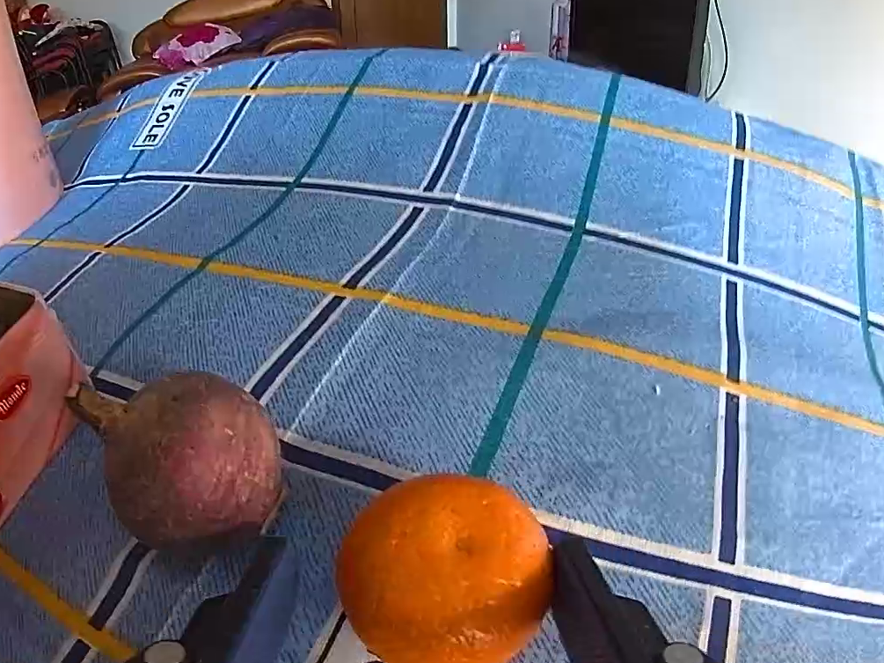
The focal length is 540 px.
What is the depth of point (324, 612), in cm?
12.8
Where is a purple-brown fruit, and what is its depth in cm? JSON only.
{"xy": [190, 448], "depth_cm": 11.6}
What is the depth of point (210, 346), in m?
0.20
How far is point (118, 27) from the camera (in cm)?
277.1
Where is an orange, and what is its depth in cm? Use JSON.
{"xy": [444, 575], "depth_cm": 10.1}
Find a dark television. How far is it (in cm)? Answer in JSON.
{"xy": [634, 11], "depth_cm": 120.4}
